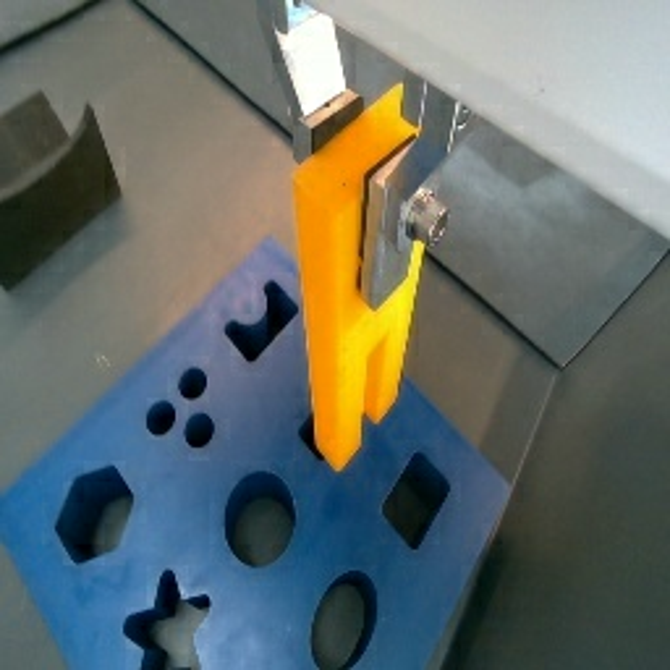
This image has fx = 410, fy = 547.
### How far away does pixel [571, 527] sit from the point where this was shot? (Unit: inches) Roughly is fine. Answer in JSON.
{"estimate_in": 10}

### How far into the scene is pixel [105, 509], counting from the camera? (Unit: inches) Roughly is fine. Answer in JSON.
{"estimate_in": 11}

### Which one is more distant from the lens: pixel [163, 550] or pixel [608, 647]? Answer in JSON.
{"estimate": "pixel [163, 550]"}

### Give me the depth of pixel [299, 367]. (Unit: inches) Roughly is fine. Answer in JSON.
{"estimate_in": 11}

